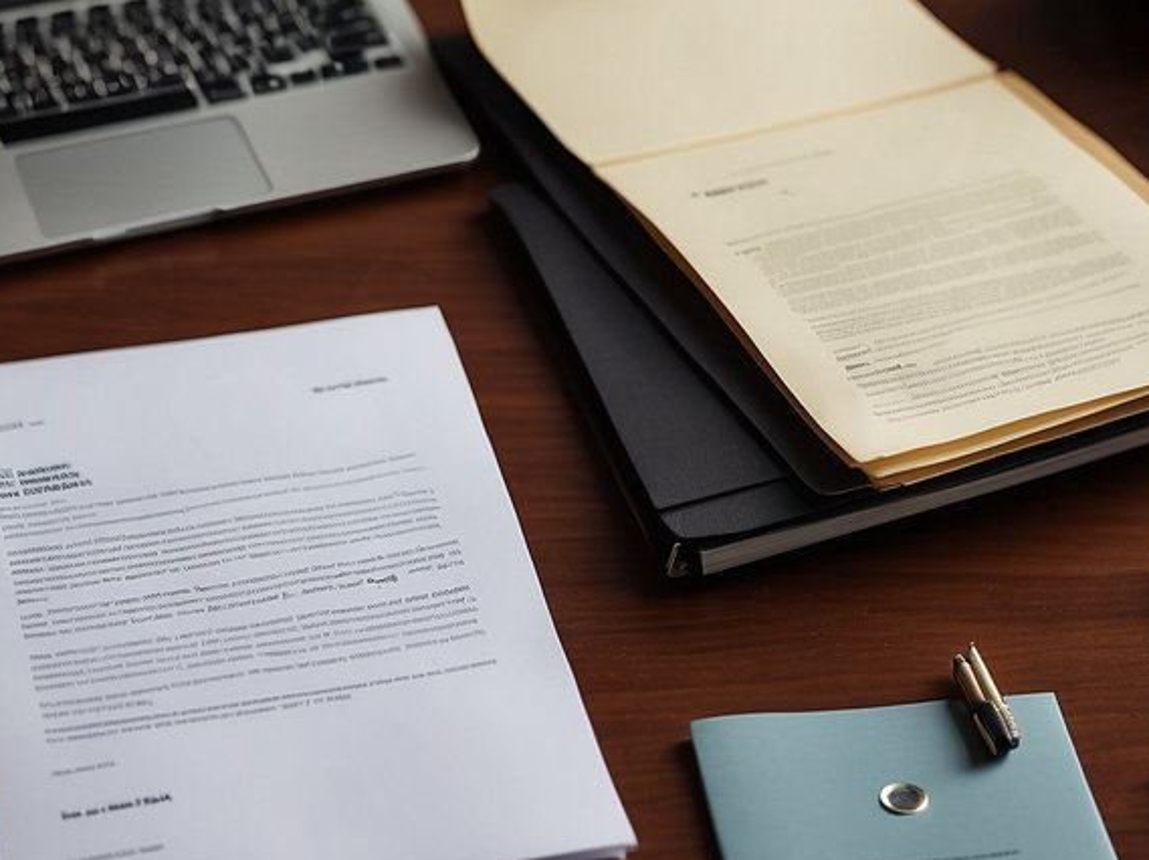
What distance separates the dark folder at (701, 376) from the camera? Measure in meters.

approx. 1.232 meters

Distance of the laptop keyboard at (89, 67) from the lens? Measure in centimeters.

approx. 139.1 centimeters

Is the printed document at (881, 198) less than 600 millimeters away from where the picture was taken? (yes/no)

no

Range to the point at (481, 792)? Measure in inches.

approx. 43.3 inches

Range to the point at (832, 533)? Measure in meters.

approx. 1.187 meters

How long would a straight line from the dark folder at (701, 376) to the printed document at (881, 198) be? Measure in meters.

approx. 0.134 meters

